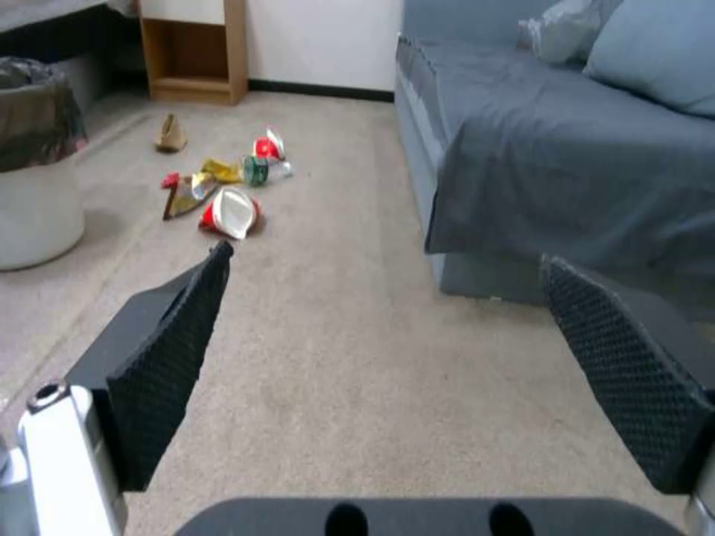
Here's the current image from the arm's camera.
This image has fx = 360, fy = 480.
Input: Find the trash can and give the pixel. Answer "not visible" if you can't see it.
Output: x=33, y=164
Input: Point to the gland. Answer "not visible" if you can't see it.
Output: not visible
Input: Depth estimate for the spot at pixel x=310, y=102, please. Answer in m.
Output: roughly 1.875 metres
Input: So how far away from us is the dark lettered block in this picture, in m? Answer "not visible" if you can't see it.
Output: not visible
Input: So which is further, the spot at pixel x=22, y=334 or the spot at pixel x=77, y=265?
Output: the spot at pixel x=77, y=265
